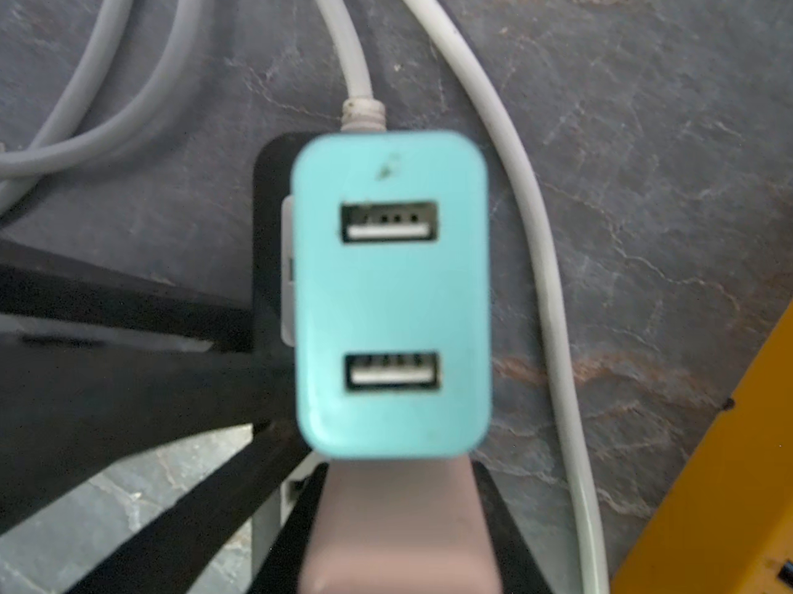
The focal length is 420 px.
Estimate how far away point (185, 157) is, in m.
0.131
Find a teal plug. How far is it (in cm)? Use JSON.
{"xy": [391, 291], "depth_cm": 5.3}
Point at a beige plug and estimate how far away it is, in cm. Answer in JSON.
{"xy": [393, 554], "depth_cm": 5.4}
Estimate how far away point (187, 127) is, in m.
0.131
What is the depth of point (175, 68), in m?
0.119
